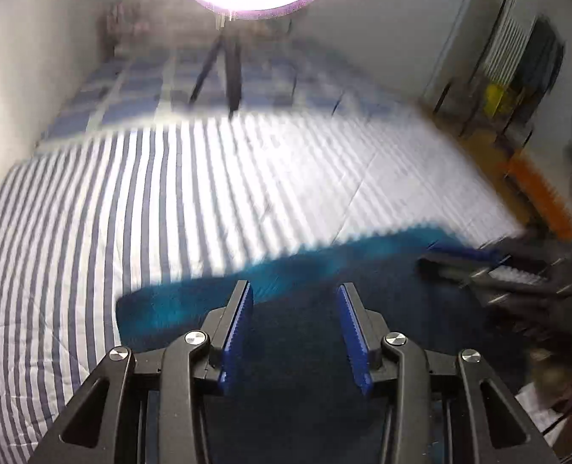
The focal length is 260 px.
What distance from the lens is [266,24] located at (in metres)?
0.70

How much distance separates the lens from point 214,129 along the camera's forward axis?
0.40 metres

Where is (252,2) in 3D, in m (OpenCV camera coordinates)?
(-0.054, -0.347, 0.278)

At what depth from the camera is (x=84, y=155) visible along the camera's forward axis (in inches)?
11.99

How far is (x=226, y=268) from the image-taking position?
0.25 meters

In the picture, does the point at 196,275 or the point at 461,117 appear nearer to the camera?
the point at 196,275

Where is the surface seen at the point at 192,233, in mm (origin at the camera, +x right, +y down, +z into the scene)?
(-102, 2, 272)

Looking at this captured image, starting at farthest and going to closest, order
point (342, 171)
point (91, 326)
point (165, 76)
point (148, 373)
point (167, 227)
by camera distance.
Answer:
point (165, 76)
point (342, 171)
point (167, 227)
point (91, 326)
point (148, 373)

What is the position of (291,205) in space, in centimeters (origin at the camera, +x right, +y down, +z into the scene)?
(0.7, -3.3, 32.7)

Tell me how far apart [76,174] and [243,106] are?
1.120ft

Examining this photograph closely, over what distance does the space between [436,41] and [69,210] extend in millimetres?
2247

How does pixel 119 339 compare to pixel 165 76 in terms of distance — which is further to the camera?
pixel 165 76

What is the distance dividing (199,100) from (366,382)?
54.9 centimetres

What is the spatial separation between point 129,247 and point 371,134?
490 mm

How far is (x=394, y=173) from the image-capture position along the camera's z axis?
1.415 feet

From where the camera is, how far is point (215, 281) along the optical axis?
0.23 meters

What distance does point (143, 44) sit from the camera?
613 millimetres

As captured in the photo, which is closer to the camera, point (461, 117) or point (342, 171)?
point (342, 171)

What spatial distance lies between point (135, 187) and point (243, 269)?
0.18m

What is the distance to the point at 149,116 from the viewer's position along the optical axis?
0.40 metres

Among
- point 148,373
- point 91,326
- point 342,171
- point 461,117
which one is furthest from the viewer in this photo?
point 461,117

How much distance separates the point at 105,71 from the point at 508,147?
2446 millimetres

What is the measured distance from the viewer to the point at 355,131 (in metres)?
0.50
